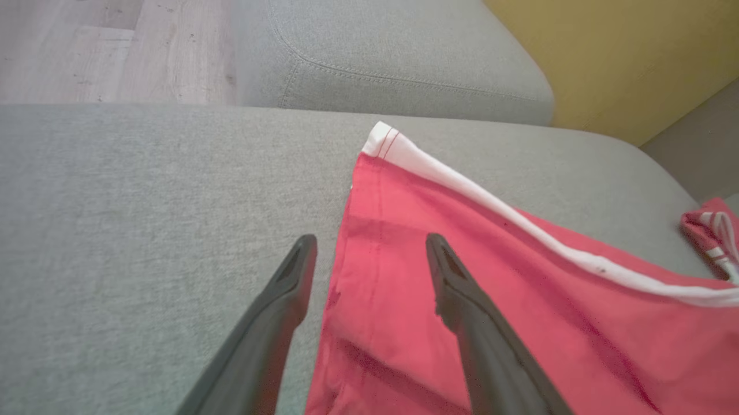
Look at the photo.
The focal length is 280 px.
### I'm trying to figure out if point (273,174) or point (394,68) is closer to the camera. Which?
Point (273,174) is closest.

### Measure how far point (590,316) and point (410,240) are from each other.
approx 11.7 centimeters

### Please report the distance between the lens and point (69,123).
Estimated at 16.0 centimeters.

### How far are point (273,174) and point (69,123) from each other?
It comes to 12.6 centimeters.

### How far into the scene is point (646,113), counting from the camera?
About 55.0 centimeters from the camera.

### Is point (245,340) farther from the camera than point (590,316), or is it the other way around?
I think point (590,316).

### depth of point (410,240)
It's 16.1 centimeters away.

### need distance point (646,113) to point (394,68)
About 56.3 centimeters apart.

